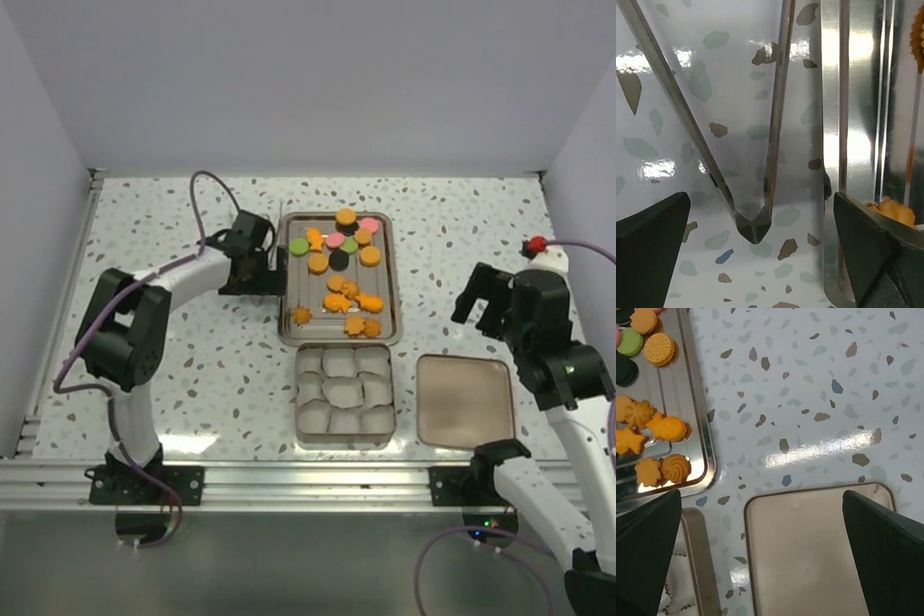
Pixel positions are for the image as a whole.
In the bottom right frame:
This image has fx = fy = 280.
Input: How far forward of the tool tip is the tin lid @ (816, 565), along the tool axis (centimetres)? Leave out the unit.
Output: 4.2
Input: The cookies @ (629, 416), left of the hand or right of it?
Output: left
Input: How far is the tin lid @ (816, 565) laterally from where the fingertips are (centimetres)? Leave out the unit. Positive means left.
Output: -6.6
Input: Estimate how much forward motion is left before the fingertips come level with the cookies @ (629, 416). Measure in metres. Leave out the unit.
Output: 0.228
